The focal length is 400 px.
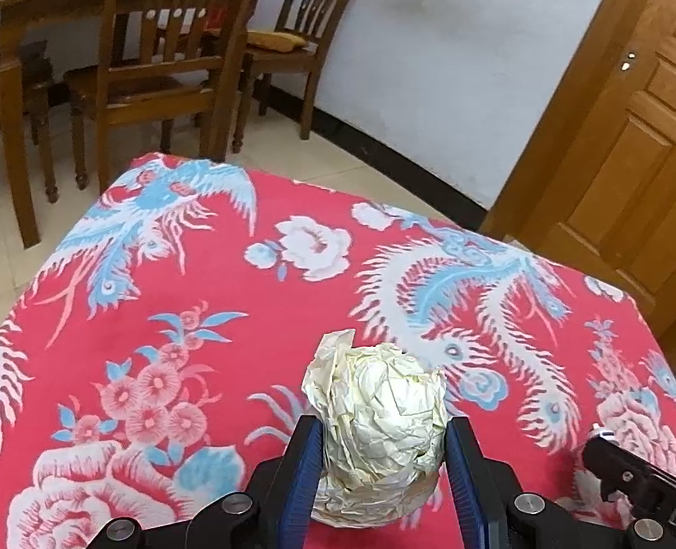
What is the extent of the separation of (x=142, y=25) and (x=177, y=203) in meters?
0.74

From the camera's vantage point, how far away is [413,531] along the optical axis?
0.16m

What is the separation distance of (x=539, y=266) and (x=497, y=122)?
1162 millimetres

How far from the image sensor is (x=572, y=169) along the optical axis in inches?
53.35

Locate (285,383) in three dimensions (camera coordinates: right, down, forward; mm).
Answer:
(-28, 57, 206)

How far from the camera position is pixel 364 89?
1658 millimetres

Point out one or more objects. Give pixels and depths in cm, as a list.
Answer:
- crumpled cream paper ball (377, 432): 9.9 cm
- red floral tablecloth (137, 347): 19.7 cm

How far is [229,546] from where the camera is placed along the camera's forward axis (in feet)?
0.19

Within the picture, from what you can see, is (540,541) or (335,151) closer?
(540,541)

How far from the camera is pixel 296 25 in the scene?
1.62 metres

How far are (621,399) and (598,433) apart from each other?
5.8 centimetres

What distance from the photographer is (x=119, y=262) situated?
238 millimetres

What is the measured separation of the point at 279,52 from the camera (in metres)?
1.45

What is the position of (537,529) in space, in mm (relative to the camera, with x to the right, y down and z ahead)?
(36, 47, 56)

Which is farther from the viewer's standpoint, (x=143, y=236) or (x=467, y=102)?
(x=467, y=102)

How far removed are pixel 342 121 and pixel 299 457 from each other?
1.87 metres

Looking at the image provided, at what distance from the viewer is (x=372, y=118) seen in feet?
5.54

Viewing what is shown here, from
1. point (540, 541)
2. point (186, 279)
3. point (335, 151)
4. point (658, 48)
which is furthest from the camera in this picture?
point (335, 151)
